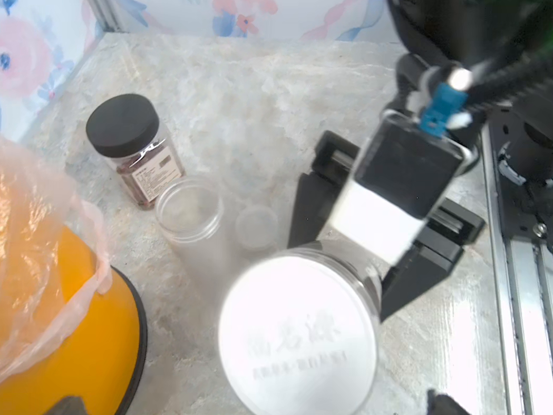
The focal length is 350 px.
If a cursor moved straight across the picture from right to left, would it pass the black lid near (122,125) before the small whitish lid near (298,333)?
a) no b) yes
a

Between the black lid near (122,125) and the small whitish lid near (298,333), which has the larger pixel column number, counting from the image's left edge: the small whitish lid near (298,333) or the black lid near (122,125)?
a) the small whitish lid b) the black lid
a

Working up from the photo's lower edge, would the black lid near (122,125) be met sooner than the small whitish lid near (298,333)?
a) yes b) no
b

